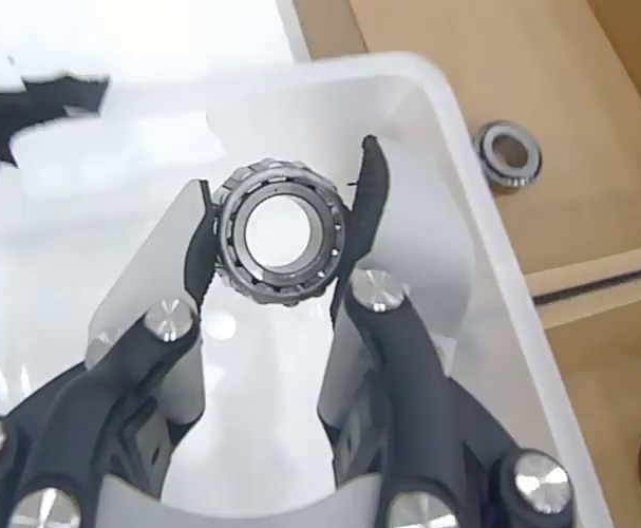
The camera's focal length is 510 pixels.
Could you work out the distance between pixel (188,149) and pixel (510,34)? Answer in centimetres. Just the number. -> 22.5
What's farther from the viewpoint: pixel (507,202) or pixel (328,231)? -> pixel (507,202)
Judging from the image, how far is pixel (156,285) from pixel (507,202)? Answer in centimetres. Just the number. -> 22.2
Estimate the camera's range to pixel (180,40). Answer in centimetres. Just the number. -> 25.9
